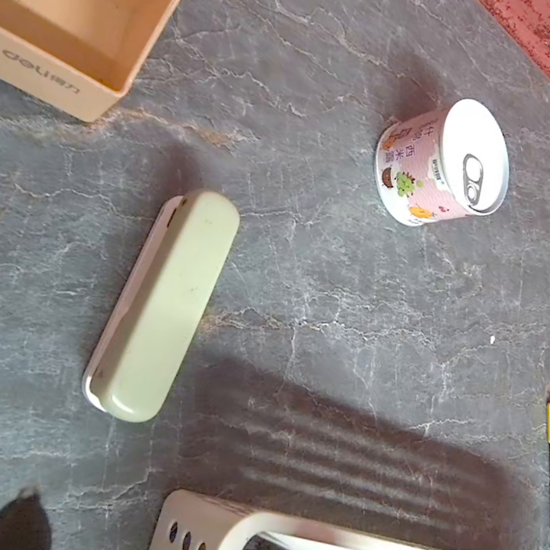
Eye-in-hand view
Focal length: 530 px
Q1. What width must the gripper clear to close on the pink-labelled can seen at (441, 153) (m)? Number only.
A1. 0.095

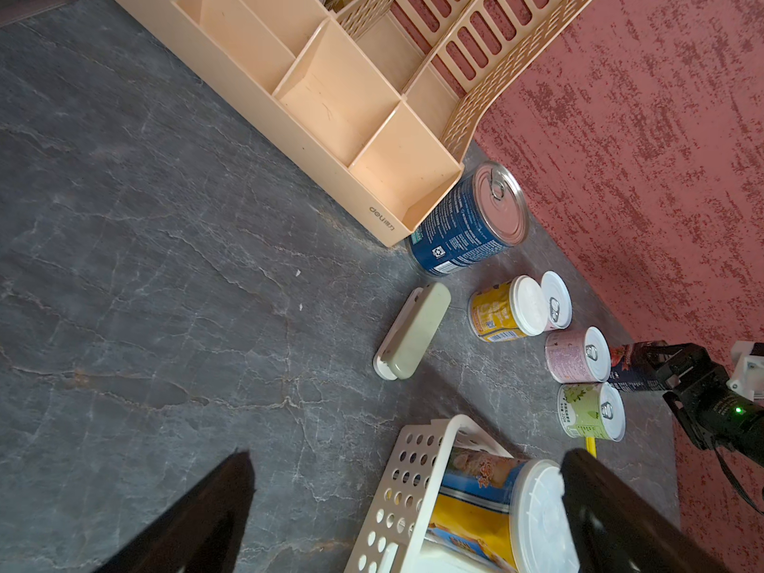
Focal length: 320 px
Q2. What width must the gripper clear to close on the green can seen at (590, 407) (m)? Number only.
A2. 0.095

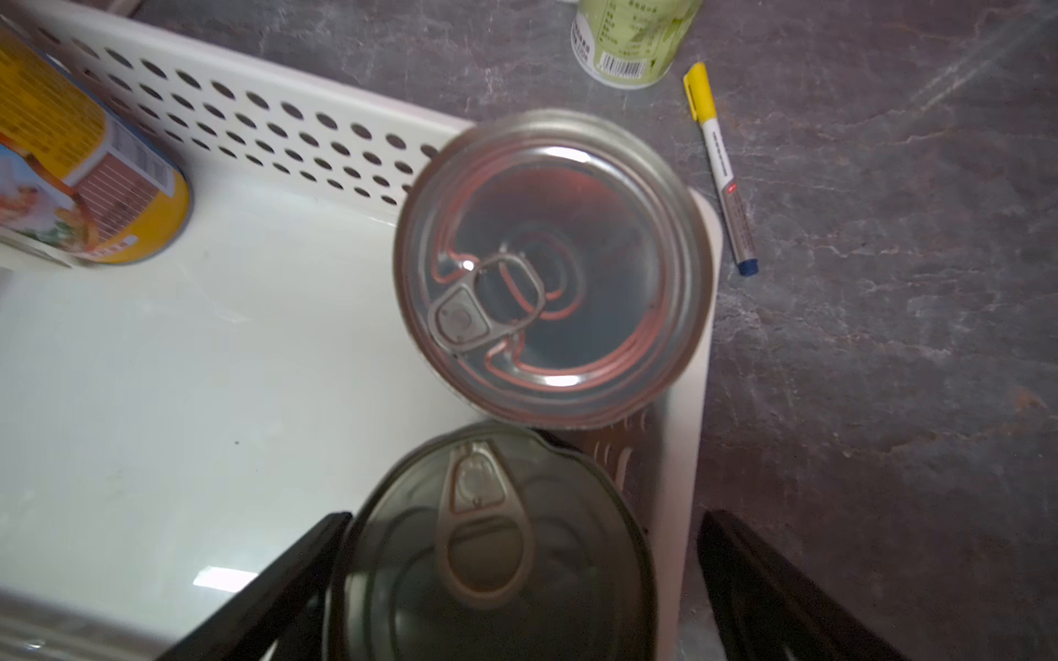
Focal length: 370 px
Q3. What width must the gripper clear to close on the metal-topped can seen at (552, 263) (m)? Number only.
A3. 0.086

